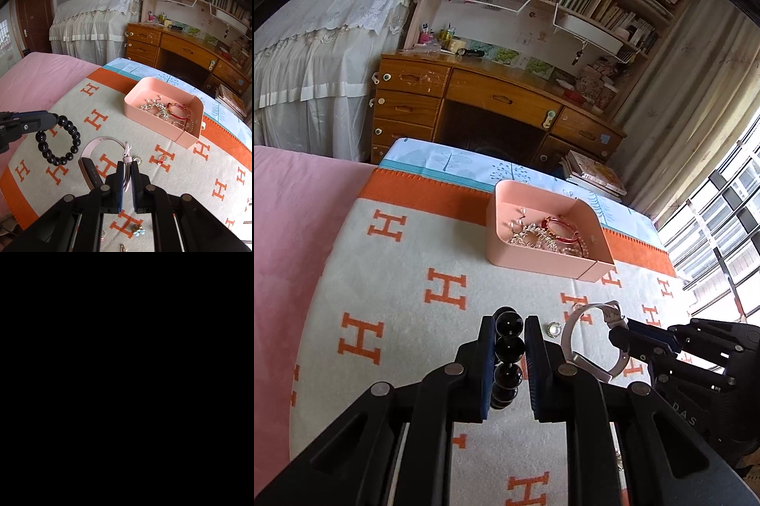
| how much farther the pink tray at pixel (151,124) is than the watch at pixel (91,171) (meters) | 0.13 |
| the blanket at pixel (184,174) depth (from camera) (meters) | 0.21 |
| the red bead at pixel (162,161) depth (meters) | 0.22 |
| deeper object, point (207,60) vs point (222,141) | point (207,60) |
